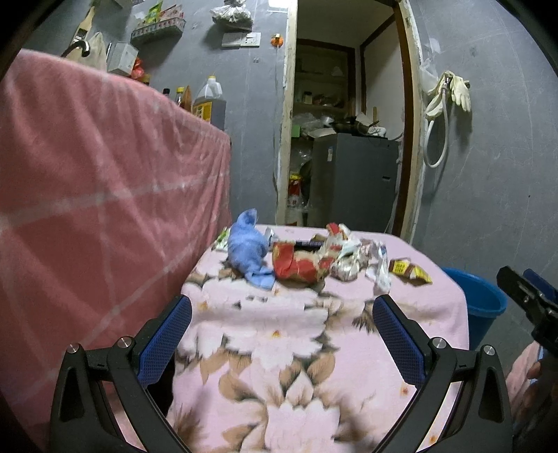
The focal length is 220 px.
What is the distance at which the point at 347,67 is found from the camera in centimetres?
174.0

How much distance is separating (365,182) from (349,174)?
13.1 centimetres

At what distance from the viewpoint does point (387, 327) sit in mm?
87

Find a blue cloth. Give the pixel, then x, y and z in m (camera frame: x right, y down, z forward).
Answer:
(248, 247), at (-0.045, 0.018, 0.295)

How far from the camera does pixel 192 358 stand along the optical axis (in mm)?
165

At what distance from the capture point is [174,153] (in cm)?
27.8

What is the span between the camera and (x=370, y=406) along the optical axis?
0.121 meters

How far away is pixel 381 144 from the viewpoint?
1.232 meters

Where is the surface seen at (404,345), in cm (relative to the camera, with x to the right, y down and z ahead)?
(5.1, 4.5, 6.8)

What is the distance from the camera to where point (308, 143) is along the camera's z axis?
6.421 feet

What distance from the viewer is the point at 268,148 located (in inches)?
33.40

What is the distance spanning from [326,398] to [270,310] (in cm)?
11.8

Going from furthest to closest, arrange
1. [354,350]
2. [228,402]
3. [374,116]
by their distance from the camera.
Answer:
1. [374,116]
2. [354,350]
3. [228,402]

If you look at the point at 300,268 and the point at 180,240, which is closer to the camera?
the point at 300,268

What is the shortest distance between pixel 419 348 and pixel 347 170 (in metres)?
1.346

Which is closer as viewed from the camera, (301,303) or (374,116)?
(301,303)

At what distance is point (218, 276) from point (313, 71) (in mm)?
2360

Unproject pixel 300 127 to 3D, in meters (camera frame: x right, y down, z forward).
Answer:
(0.197, -1.047, 1.883)
